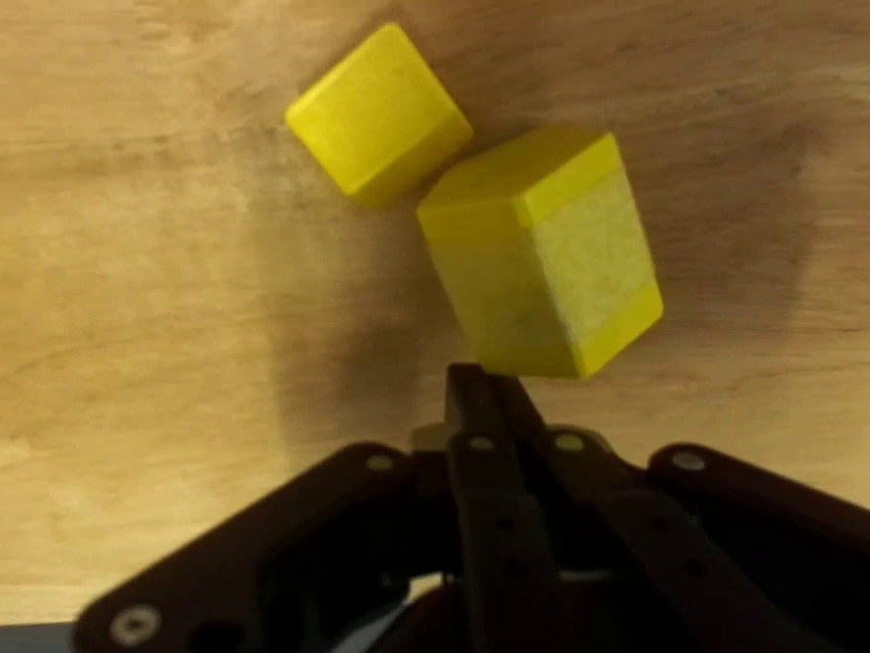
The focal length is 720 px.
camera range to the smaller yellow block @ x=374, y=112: 139 mm
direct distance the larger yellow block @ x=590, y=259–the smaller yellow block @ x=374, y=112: 50 mm
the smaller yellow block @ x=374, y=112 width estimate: 28 mm
